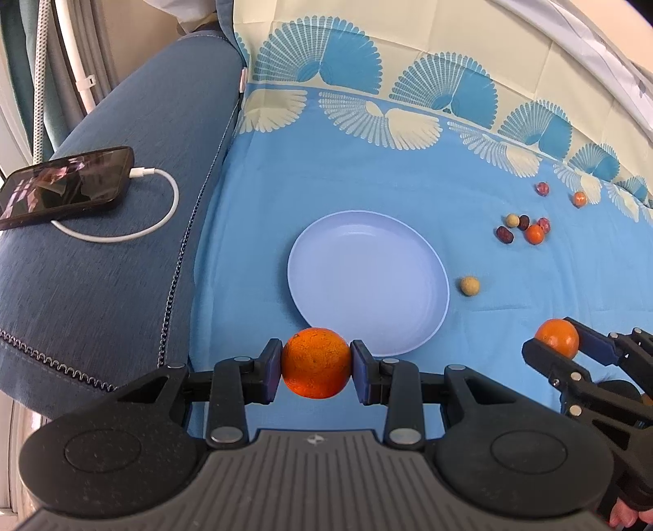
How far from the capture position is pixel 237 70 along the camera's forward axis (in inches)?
18.67

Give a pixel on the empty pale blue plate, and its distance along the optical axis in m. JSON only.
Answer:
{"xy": [367, 282], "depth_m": 0.373}

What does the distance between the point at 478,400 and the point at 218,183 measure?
1.454ft

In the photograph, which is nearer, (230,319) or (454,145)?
(230,319)

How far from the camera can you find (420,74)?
52.9 centimetres

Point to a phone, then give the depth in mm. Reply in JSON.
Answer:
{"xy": [65, 185], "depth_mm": 188}

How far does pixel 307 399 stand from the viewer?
29.3 cm

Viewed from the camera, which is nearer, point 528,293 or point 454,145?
point 528,293

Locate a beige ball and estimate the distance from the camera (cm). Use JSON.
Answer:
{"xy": [468, 286], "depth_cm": 37.5}

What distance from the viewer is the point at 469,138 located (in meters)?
0.592

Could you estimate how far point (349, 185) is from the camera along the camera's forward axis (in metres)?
0.471

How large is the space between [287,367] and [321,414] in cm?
18.6

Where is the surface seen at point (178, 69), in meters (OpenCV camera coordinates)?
(-0.220, -0.317, 0.361)

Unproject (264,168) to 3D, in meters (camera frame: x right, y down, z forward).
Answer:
(-0.088, -0.167, 0.466)

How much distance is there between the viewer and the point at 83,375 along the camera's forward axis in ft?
0.521

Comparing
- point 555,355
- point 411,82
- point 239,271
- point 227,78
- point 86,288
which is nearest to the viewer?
point 555,355

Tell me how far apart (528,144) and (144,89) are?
87.4 centimetres

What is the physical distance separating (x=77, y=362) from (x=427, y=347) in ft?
1.146

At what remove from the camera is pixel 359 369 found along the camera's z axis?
115 mm

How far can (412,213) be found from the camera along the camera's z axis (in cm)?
45.4
